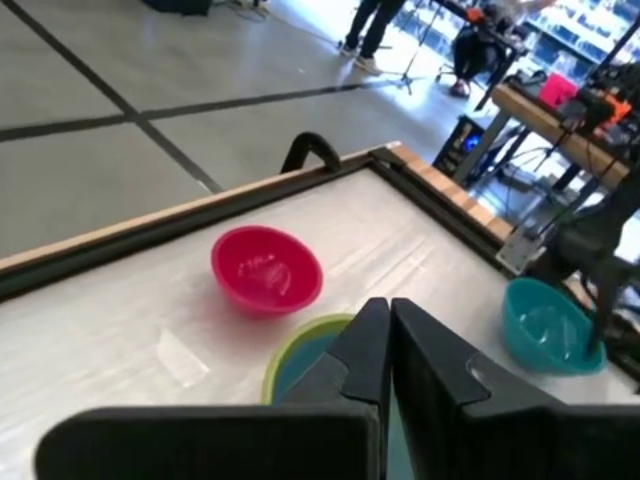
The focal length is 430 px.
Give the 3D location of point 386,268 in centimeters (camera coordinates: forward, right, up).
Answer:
(60.9, 9.4, -4.1)

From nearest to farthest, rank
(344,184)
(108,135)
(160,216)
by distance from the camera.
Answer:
(160,216) < (344,184) < (108,135)

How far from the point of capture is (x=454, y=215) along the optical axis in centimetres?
78.6

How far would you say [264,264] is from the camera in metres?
0.486

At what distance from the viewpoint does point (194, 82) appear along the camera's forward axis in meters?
2.498

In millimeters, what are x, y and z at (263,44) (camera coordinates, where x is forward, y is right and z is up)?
(3451, -442, 1543)

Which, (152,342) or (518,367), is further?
(518,367)

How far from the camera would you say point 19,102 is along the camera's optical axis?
176.6 cm

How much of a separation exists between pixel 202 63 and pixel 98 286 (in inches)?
103.40

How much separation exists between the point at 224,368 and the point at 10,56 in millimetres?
2216

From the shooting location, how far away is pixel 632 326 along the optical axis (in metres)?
0.652

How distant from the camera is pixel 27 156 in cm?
157.8

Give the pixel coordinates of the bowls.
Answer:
(299,363)

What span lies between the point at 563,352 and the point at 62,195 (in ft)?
5.121

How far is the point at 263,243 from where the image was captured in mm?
488

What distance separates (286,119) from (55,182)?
4.573 feet

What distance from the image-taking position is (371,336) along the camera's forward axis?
3.17 inches

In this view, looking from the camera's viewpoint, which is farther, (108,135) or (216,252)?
(108,135)
